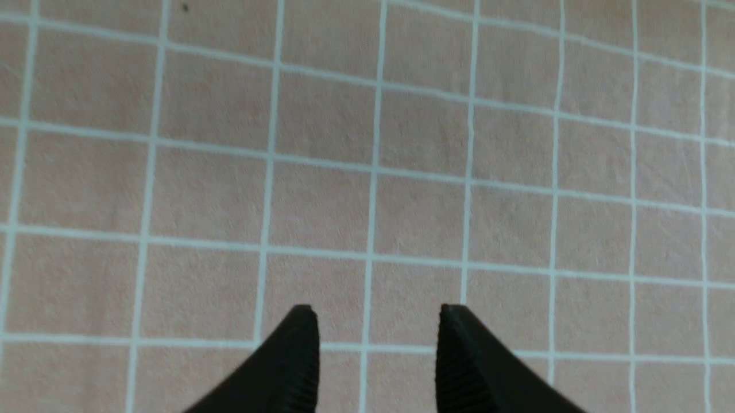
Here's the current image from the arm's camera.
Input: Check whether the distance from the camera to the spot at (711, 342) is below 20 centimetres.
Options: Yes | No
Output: No
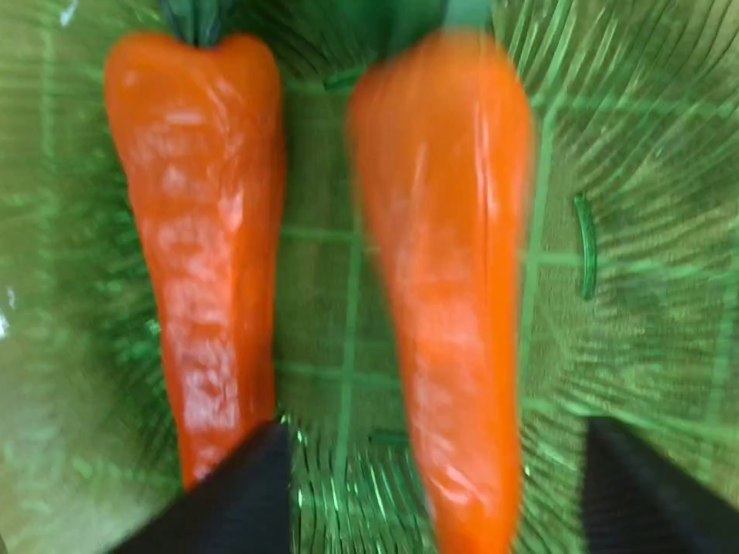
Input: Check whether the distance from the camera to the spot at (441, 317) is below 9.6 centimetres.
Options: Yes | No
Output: No
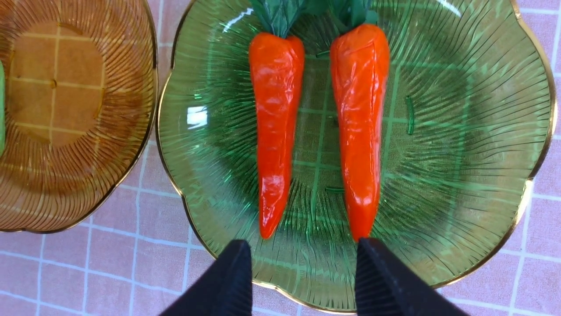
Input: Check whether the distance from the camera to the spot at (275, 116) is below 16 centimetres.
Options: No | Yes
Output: No
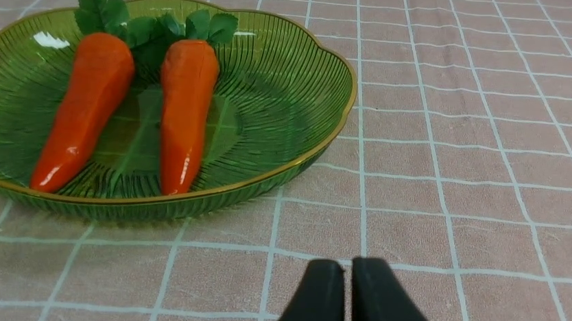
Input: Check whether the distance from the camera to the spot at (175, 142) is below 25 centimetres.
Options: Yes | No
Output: No
